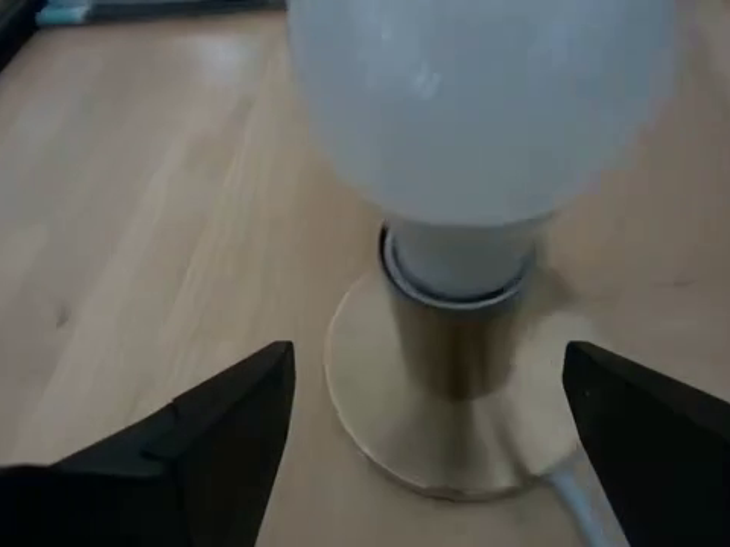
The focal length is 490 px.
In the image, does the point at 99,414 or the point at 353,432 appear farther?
the point at 99,414

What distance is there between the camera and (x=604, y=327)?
0.186 m

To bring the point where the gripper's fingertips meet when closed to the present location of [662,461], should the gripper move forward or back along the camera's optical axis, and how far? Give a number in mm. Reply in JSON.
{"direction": "back", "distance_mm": 36}

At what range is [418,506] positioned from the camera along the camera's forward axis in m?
0.164

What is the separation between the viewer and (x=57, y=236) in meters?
0.263

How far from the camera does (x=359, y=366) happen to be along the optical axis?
0.191 meters

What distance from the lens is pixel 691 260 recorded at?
0.637ft

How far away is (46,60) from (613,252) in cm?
40.7

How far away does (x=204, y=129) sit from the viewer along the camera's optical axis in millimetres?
294

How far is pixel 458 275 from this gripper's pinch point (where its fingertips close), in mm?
21

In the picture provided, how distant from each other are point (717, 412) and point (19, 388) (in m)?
0.249

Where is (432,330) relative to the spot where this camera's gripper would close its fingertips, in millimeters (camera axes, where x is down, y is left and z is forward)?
(-4, -4, 25)

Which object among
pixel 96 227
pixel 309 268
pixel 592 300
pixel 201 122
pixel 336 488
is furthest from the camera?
pixel 201 122

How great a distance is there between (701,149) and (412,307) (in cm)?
19.0

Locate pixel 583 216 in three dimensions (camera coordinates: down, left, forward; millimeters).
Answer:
(-25, -98, 216)

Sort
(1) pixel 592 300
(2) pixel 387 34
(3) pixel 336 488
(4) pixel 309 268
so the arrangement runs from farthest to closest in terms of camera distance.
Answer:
(4) pixel 309 268 > (1) pixel 592 300 > (3) pixel 336 488 > (2) pixel 387 34

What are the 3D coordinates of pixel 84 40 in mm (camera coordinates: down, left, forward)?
(-177, 212, 379)

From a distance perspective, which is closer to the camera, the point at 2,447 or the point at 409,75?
the point at 409,75

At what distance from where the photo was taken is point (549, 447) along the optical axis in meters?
0.163

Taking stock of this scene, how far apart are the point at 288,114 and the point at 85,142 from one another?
0.127 m

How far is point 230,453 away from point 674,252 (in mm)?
197

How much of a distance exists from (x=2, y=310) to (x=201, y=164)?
12.0cm

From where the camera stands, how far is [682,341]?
17.7 cm

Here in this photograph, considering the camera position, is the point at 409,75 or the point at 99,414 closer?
the point at 409,75

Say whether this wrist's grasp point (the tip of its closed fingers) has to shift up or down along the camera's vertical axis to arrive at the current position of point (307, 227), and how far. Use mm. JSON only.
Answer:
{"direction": "up", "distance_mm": 42}

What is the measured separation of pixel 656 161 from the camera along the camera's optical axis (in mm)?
227

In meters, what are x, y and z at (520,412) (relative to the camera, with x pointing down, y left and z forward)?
(0.049, -0.055, 0.171)
